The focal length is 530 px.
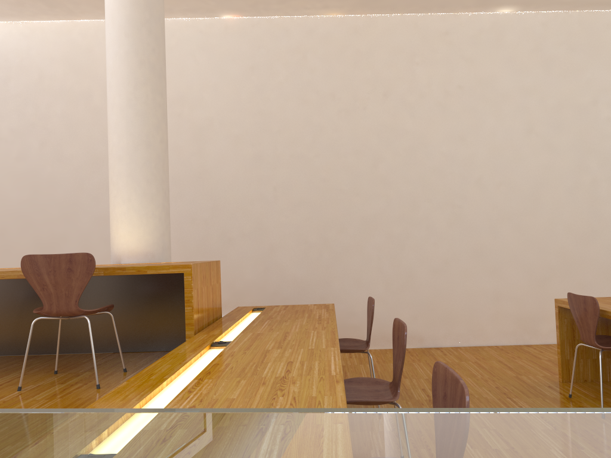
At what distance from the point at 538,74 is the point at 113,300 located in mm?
4570

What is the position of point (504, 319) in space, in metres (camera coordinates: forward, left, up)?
(5.31, -2.00, -0.91)

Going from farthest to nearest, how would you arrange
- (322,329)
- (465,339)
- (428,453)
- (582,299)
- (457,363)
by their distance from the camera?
(465,339), (457,363), (582,299), (322,329), (428,453)

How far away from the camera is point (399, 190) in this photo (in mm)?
5397

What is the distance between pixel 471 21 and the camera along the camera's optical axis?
17.8 feet

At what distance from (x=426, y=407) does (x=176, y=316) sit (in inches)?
69.5

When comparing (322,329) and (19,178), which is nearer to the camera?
(322,329)

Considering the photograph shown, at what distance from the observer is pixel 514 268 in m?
5.32

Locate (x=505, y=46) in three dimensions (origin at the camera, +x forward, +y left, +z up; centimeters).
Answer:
(540, -204, 187)

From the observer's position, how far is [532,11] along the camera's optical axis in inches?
212

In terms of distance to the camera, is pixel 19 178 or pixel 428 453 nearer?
pixel 428 453

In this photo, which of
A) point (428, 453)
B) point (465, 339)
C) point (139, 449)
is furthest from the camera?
point (465, 339)

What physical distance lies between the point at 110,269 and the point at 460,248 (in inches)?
141

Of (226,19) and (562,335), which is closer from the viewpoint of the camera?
(562,335)

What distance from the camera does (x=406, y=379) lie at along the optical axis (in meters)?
4.10

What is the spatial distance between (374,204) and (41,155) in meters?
3.52

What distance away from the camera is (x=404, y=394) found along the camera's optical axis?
369 centimetres

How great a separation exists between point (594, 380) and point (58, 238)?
5073 millimetres

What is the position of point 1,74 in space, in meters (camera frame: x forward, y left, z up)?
(5.61, 3.22, 1.64)

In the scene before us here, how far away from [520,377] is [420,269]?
1.59 m

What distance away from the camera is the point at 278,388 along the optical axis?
1.67 m

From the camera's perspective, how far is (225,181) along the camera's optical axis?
216 inches

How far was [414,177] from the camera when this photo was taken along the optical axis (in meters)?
5.40
